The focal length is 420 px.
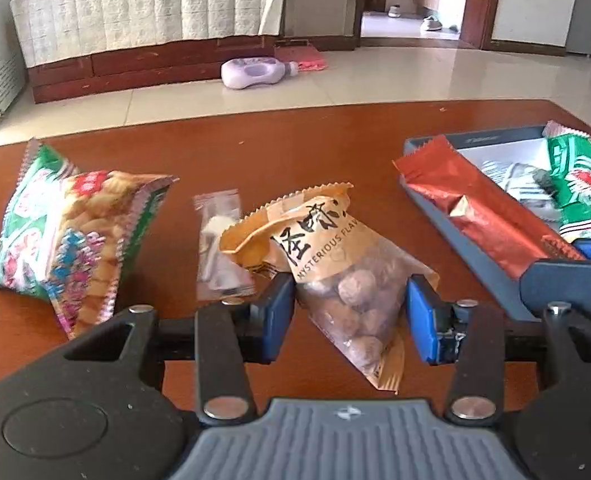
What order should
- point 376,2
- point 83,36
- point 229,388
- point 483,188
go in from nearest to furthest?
point 229,388 → point 483,188 → point 83,36 → point 376,2

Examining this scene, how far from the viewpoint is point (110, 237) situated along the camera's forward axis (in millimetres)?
209

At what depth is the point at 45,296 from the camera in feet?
0.67

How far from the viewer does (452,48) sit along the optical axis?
2.31 m

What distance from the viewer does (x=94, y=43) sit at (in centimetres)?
148.0

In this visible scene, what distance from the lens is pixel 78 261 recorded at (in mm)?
196

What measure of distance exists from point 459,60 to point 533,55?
85.0cm

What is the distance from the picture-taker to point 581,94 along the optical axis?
1.86m

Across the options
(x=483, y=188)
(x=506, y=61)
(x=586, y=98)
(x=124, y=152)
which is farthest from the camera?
(x=506, y=61)

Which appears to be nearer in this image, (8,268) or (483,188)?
(483,188)

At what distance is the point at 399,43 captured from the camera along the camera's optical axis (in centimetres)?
231.1

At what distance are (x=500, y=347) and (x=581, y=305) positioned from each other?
3.7cm

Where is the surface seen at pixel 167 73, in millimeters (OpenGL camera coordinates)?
(-581, 703, -1665)

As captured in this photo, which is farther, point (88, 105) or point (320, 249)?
point (88, 105)

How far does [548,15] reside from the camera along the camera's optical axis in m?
2.29

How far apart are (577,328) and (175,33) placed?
1.79 m

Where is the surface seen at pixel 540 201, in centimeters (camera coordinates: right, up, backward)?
(17.0, 2.3, -25.5)

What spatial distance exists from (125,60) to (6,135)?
614 mm

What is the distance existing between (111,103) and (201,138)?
1.42 metres

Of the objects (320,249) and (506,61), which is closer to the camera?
(320,249)

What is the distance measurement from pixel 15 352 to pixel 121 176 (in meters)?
0.13

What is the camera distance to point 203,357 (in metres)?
0.08

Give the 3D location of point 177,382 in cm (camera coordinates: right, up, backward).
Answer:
(-6.1, -7.4, -20.0)
